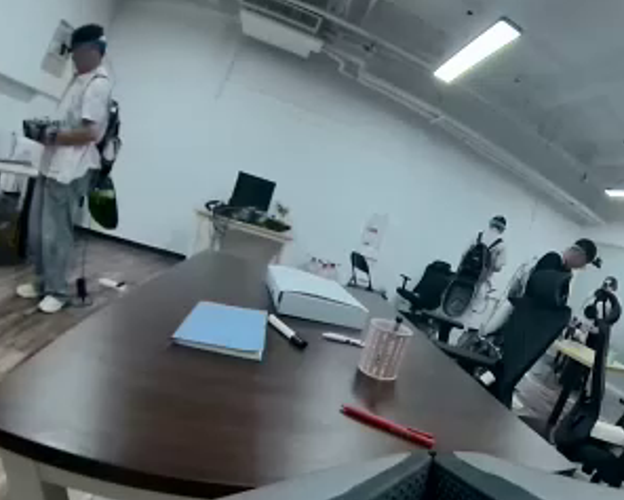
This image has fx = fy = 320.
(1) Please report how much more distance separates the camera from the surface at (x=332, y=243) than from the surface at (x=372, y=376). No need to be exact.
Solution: 12 ft
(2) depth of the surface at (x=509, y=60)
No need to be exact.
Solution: 11 ft
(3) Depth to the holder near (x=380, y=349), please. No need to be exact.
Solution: 2 ft
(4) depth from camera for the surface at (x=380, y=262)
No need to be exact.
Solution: 14 ft
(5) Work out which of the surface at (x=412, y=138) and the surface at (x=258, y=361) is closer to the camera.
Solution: The surface at (x=258, y=361)
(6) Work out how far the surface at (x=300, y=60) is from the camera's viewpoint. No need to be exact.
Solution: 13 ft
